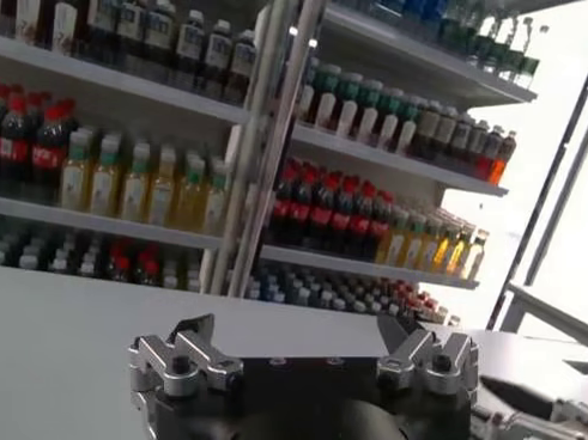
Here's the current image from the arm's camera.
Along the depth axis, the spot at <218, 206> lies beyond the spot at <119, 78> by 16.6 cm.
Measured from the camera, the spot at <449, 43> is 129.9 cm away.
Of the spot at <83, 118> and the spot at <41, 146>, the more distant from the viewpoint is the spot at <83, 118>.
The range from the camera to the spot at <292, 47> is 93.5 cm.
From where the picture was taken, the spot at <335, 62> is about 136.4 cm away.
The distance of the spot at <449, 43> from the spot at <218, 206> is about 91.0 cm.
